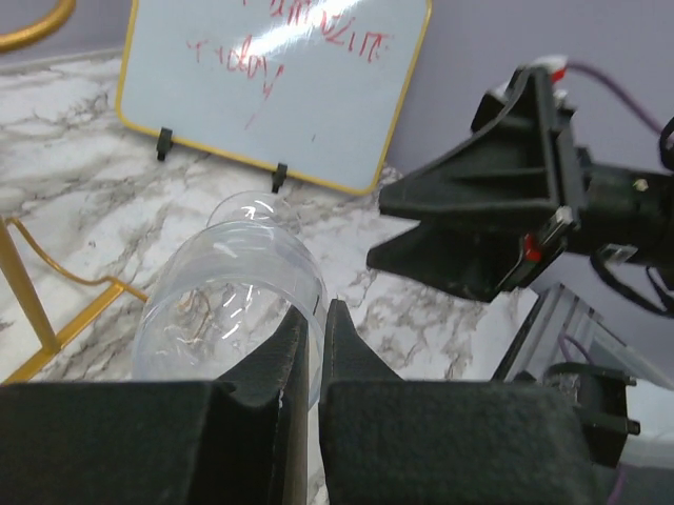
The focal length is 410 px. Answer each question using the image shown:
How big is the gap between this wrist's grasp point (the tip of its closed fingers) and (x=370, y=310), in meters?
0.368

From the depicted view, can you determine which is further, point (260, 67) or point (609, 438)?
point (260, 67)

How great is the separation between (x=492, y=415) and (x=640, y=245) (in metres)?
0.252

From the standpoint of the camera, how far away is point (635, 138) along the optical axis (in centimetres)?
52.2

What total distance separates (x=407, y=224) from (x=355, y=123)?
0.170 meters

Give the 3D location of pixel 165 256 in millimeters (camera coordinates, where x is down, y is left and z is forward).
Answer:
(-2, 192, 453)

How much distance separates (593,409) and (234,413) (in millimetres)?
411

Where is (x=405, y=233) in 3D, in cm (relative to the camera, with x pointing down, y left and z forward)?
(-1.6, -4.1, 26.1)

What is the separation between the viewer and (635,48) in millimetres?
485

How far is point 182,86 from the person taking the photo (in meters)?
0.510

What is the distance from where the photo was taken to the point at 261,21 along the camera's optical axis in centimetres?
50.8

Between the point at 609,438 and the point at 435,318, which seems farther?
the point at 435,318

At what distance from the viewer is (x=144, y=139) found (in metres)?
0.538

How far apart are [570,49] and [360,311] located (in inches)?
16.75

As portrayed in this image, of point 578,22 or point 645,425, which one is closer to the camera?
point 645,425

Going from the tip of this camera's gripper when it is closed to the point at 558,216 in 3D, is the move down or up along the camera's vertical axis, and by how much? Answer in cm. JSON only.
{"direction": "up", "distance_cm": 3.9}

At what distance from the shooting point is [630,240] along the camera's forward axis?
8.95 inches

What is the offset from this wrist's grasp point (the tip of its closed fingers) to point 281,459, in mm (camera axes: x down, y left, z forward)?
(12, 2, -87)

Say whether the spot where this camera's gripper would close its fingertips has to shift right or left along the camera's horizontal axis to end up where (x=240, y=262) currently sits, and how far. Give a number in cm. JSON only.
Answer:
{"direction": "left", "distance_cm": 3.0}

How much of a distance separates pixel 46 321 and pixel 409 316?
38.3cm

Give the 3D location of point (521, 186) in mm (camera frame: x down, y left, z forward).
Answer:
(-35, -90, 203)

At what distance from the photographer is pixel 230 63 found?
0.514m

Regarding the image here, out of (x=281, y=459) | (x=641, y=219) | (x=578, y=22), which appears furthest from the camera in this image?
(x=578, y=22)

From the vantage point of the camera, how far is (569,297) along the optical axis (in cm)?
66.9

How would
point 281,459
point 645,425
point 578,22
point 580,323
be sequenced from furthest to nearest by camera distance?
point 580,323 → point 578,22 → point 645,425 → point 281,459

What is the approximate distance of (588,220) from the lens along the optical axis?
224mm

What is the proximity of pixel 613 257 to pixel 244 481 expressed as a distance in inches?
9.88
